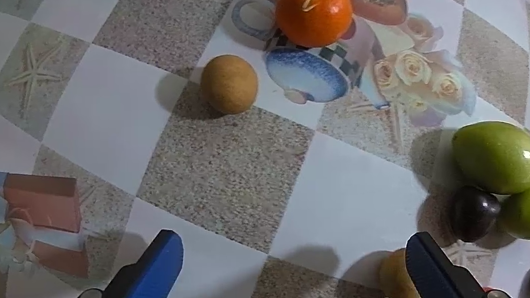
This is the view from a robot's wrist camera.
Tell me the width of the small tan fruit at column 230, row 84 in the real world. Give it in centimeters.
2.4 centimeters
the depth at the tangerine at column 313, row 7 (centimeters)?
12.5 centimeters
